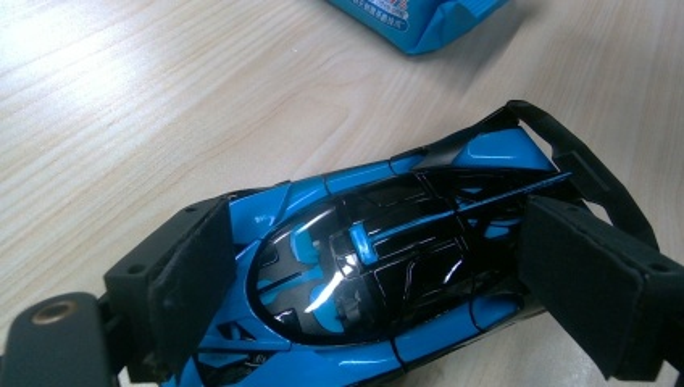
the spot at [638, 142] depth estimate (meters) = 0.173
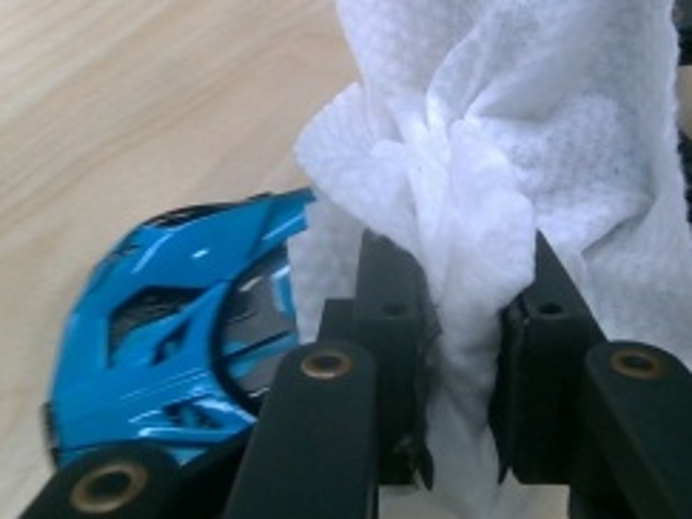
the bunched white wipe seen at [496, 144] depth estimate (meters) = 0.100
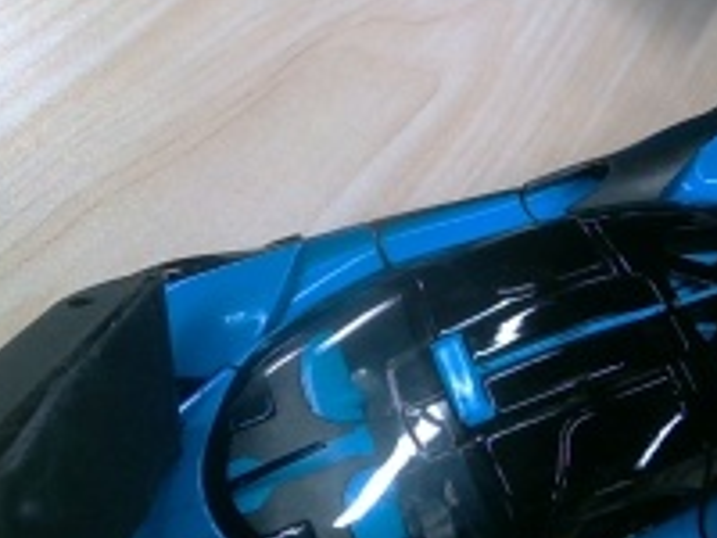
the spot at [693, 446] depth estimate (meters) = 0.092
